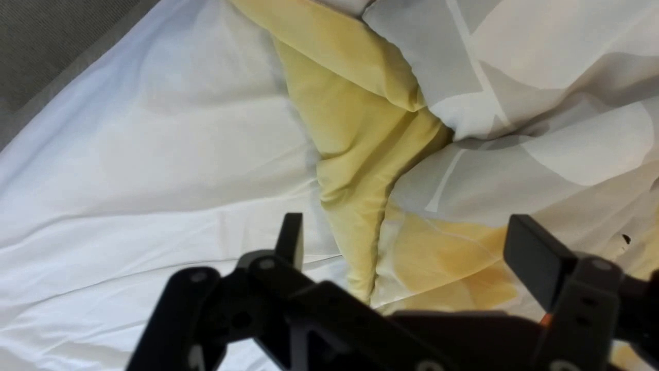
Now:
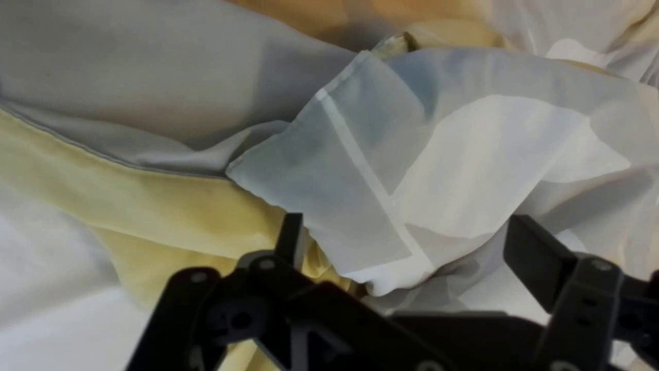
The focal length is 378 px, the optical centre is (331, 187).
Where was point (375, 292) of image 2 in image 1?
[455, 135]
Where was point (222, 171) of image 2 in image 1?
[360, 15]
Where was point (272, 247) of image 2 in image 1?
[384, 80]
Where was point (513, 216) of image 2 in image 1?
moved
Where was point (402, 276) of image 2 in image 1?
[474, 116]
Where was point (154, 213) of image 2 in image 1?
[315, 34]
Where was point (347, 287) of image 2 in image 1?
[435, 131]
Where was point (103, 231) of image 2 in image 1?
[283, 48]
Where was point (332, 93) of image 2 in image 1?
out of view
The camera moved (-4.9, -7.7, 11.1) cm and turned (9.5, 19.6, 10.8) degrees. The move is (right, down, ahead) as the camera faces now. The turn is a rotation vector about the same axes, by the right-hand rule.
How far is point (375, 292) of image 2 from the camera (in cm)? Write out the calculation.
Match in image 1: (455, 135)
Lens distortion: small
Corrected for the turn = (455, 135) rotated by (-9.5, -19.6, -10.8) degrees = (316, 190)
Disparity in y = 190 - 292 = -102 px
Pixels from centre = 190 - 187 = 3 px
Depth = (focal length · move down - pixels from centre · move ahead) / disparity = (378 · (-7.7) - 3 · 11.1) / (-102) = (-2910.6 - 33.3) / (-102) = -2943.9 / (-102) = 28.9 cm
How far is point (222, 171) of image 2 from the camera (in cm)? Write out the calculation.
Match in image 1: (360, 15)
Lens distortion: small
Corrected for the turn = (360, 15) rotated by (-9.5, -19.6, -10.8) degrees = (204, 90)
Disparity in y = 90 - 171 = -81 px
Pixels from centre = 90 - 187 = -97 px
Depth = (focal length · move down - pixels from centre · move ahead) / disparity = (378 · (-7.7) - (-97) · 11.1) / (-81) = (-2910.6 - (-1076.7)) / (-81) = -1833.9 / (-81) = 22.6 cm
